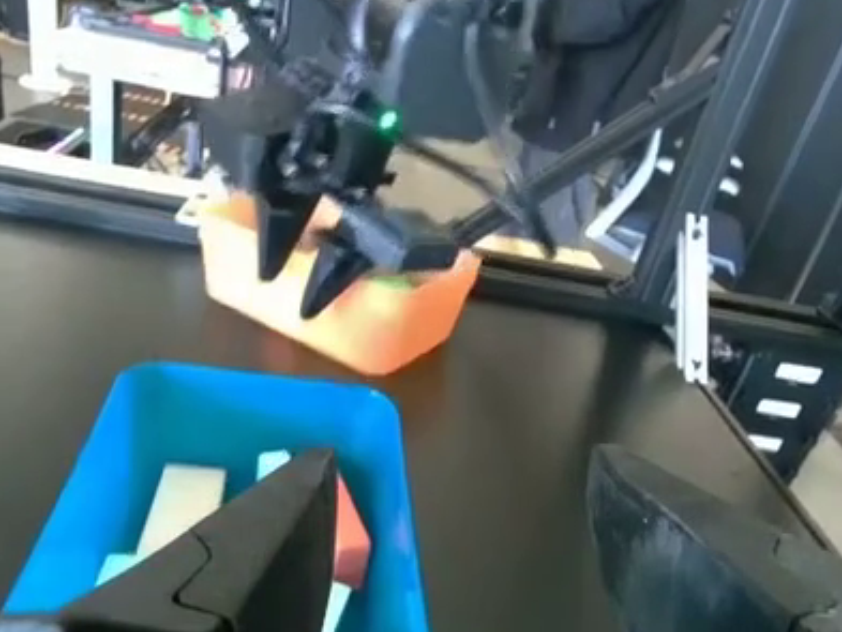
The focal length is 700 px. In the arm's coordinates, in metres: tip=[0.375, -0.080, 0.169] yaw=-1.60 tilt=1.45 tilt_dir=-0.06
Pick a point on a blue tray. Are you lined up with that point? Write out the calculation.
Blue tray: pixel (223, 423)
Going straight down, the gripper lands: below the picture
Error right in the picture: about -0.074 m
Error up in the picture: about 0.188 m
Picture right, in the arm's axes = (cos(yaw), sin(yaw)) = (cos(-1.60), sin(-1.60)) = (-0.029, -1.000)
Picture up, in the arm's axes = (-sin(yaw), cos(yaw)) = (1.000, -0.029)
Move = error right * picture right + error up * picture up = -0.074 * (-0.029, -1.000) + 0.188 * (1.000, -0.029) = (0.190, 0.069) m
Goal = tip + move = (0.375, -0.080) + (0.190, 0.069) = (0.565, -0.011) m
Distance to move = sqrt(0.190^2 + 0.069^2) = 0.202 m
Lined up (within 0.02 m)? 0.202 >= 0.02, so no
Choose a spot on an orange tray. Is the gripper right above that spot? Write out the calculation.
Orange tray: pixel (343, 322)
Going straight down, the gripper lands: below the picture
Error right in the picture: about -0.028 m
Error up in the picture: about 0.340 m
Picture right, in the arm's axes = (cos(yaw), sin(yaw)) = (cos(-1.60), sin(-1.60)) = (-0.029, -1.000)
Picture up, in the arm's axes = (-sin(yaw), cos(yaw)) = (1.000, -0.029)
Move = error right * picture right + error up * picture up = -0.028 * (-0.029, -1.000) + 0.340 * (1.000, -0.029) = (0.341, 0.018) m
Goal = tip + move = (0.375, -0.080) + (0.341, 0.018) = (0.716, -0.062) m
Distance to move = sqrt(0.341^2 + 0.018^2) = 0.341 m
Lined up (within 0.02 m)? 0.341 >= 0.02, so no
